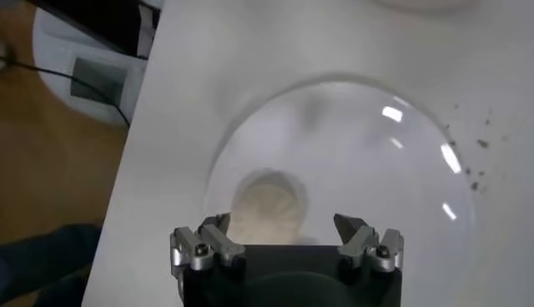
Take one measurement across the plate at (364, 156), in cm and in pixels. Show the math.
Physical size ~ 31.3 cm
Edge pixels: (239, 126), (473, 234)
Apparent size = sqrt((473 - 239)**2 + (234 - 126)**2) = 258 px
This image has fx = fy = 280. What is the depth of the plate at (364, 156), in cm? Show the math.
Depth = focal length * physical size / apparent size = 280 * 31.3 / 258 = 34.0 cm
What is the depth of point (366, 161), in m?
0.344
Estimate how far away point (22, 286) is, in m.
0.707
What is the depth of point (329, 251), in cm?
16.1
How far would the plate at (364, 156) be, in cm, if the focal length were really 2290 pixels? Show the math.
Depth = focal length * physical size / apparent size = 2290 * 31.3 / 258 = 277.8 cm
